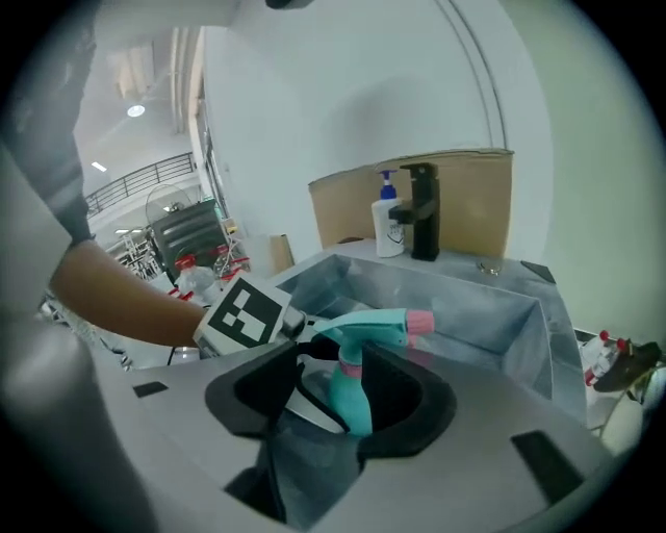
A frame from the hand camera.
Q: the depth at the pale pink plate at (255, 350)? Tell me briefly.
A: I don't see a pale pink plate.
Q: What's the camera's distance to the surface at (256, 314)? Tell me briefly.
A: The surface at (256, 314) sits about 13.2 centimetres away.
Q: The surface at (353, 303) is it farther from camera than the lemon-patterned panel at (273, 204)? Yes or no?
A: I'd need a view that shows the lemon-patterned panel, and this one doesn't.
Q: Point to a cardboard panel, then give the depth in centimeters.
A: (458, 203), 27.1 centimetres
